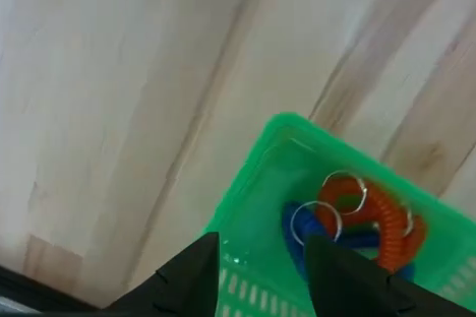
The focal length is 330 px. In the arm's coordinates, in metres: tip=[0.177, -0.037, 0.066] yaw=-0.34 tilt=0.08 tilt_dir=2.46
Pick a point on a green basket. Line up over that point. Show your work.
Green basket: pixel (255, 203)
Spot straight below the gripper: (263, 179)
Offset right in the image ≈ -0.004 m
Offset up in the image ≈ -0.014 m
Image right, in the arm's axes = (cos(yaw), sin(yaw)) = (cos(-0.34), sin(-0.34)) = (0.943, -0.333)
Image up, in the arm's axes = (-sin(yaw), cos(yaw)) = (0.333, 0.943)
Move = offset right × image right + offset up × image up = -0.004 × (0.943, -0.333) + (-0.014) × (0.333, 0.943) = (-0.008, -0.012) m
New position = tip + move = (0.177, -0.037) + (-0.008, -0.012) = (0.169, -0.049) m
Length of the move = √((-0.008)² + (-0.012)²) = 0.014 m
Lined up before moving (within 0.02 m)? 0.014 < 0.02, so yes
